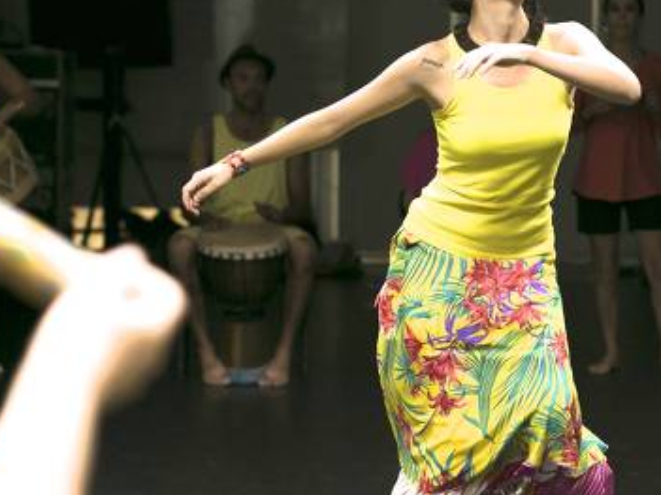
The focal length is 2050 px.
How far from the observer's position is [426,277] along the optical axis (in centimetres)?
400

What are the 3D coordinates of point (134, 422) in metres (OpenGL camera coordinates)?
(-0.65, -0.58, -6.91)

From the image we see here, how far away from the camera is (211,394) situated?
7.54 meters

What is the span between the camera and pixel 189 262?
25.5 feet

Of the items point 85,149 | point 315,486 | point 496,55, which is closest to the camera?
point 496,55

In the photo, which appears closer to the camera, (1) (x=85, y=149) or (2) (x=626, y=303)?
(2) (x=626, y=303)

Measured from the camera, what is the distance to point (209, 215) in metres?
7.91

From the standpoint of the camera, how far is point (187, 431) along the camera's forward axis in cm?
673

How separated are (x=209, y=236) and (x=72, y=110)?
11.0ft

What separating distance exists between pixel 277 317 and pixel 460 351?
5.67m

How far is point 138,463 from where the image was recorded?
617 centimetres

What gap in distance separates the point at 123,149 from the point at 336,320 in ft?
9.09

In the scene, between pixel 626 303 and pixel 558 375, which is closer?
pixel 558 375

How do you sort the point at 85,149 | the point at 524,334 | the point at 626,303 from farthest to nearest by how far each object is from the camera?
1. the point at 85,149
2. the point at 626,303
3. the point at 524,334

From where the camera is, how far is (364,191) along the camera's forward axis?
13275 mm

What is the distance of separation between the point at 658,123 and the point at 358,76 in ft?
17.7

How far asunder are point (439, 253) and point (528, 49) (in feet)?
2.14

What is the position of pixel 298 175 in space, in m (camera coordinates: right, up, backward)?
(-0.12, 0.27, -7.90)

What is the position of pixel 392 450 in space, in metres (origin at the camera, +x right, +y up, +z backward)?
(0.20, -0.64, -6.46)

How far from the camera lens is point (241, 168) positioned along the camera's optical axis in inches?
155

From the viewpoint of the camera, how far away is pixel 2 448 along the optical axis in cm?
83

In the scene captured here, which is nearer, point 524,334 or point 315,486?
point 524,334

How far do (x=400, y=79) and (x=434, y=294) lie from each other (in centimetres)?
42
